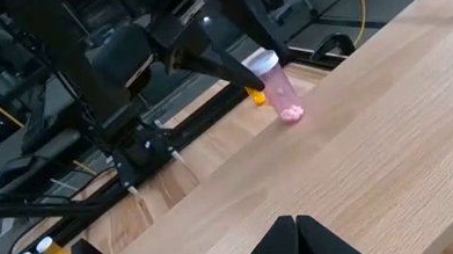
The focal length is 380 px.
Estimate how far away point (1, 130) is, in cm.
303.7
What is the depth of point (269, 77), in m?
0.297
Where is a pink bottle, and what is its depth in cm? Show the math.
Location: (264, 66)
Edges: (258, 54), (298, 120)
Size in pixels = √((298 − 258)² + (120 − 54)²) = 77 px
Actual size ≈ 6.4 cm
Distance = focal length × actual size / size in pixels = 380 × 6.4 / 77 = 31.6 cm
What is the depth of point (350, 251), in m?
0.080
